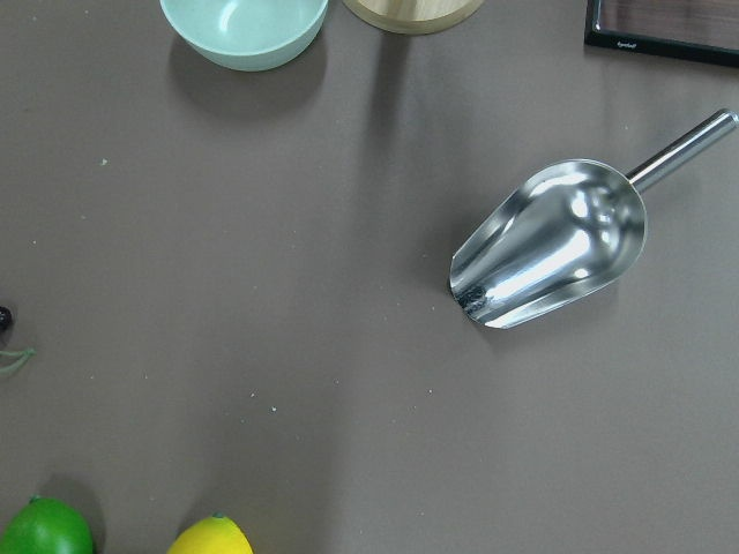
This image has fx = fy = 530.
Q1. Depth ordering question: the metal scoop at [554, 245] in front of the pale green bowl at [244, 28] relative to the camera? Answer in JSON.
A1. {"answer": true}

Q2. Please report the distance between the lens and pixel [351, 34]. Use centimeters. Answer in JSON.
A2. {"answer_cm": 46.5}

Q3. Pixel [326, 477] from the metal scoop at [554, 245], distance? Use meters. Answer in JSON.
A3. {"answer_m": 0.242}

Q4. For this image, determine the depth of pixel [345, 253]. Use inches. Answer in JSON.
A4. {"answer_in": 16.7}

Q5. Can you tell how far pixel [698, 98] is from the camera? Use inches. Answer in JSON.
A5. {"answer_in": 17.7}

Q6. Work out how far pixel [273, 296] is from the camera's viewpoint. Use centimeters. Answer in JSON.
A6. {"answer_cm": 41.8}

